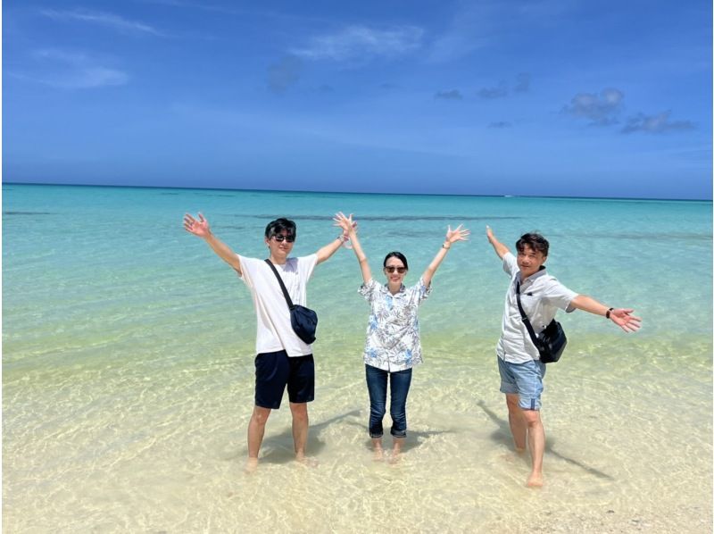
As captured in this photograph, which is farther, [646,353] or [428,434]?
[646,353]

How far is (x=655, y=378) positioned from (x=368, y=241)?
1737 cm

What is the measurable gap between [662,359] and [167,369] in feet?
22.1

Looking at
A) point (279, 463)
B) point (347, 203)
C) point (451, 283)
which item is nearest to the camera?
point (279, 463)

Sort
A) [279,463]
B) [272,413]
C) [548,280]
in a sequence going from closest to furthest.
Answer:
1. [548,280]
2. [279,463]
3. [272,413]

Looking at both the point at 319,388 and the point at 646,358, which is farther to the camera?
the point at 646,358

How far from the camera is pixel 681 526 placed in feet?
13.0

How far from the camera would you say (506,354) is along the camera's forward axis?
4.46 meters

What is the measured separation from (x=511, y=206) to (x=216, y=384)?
74.2 meters

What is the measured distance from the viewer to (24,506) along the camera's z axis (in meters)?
4.20

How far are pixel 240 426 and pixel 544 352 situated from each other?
3.11m

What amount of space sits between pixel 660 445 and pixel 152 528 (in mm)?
4515

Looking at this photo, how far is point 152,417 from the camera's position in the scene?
575cm

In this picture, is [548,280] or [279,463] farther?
[279,463]

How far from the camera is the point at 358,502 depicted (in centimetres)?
430

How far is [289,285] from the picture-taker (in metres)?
4.38

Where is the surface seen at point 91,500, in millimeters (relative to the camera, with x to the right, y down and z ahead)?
(-2058, 1809, 4297)

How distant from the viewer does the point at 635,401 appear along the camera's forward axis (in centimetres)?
627

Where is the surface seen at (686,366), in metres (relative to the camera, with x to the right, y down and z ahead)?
(4.45, 1.34, 7.47)

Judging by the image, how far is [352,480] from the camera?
4.62 meters

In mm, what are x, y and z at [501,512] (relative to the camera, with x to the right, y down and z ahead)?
(1081, 1837, 4156)

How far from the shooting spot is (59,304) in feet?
32.4

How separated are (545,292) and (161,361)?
17.2 feet
